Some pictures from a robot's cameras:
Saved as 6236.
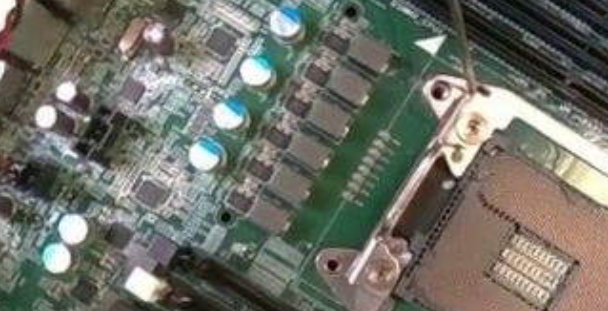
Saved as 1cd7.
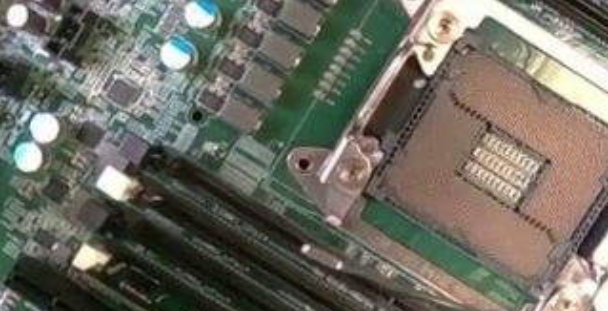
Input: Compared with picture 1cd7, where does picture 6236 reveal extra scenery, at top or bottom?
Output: top
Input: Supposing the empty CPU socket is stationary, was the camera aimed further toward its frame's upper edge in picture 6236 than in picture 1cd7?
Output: yes
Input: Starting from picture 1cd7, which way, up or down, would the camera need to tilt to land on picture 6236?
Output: up
